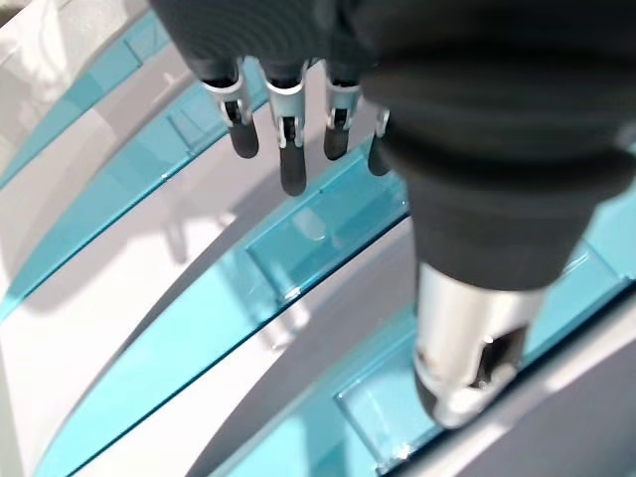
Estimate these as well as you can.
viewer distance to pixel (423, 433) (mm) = 111
